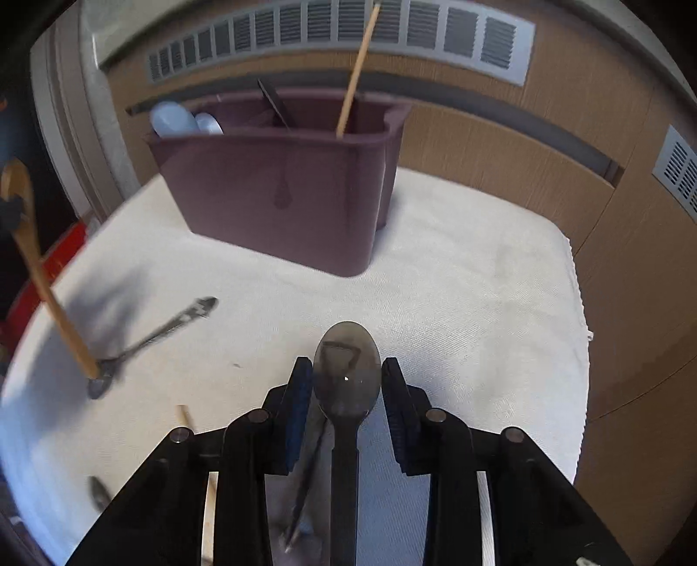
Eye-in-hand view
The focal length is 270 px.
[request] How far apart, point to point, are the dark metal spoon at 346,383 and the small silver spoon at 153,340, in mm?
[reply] approx 141 millimeters
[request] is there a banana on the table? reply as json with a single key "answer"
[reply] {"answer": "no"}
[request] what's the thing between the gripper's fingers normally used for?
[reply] stirring or scooping food
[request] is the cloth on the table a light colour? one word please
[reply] yes
